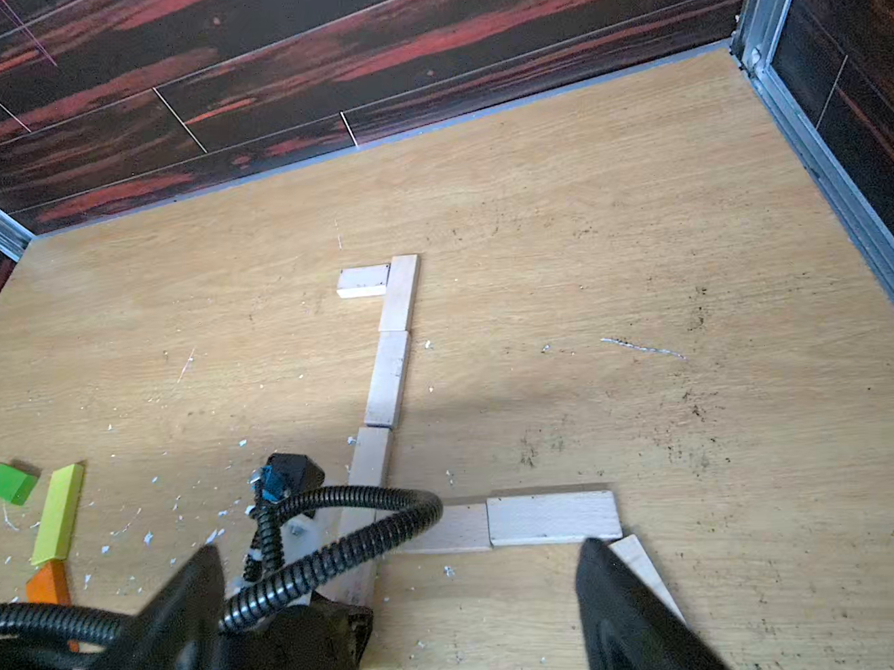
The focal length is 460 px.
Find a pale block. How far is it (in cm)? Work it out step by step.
Pixel: (578, 515)
Edge pixels: (488, 522), (617, 514)
Size in the image = √((617 - 488)² + (522 - 514)²) = 129 px
Real size ≈ 8.8 cm
Depth = focal length · real size / size in the image = 460 · 8.8 / 129 = 31.4 cm
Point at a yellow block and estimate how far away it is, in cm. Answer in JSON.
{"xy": [66, 481], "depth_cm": 49.1}
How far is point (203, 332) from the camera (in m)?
0.56
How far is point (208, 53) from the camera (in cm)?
56.5
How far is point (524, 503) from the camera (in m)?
0.34
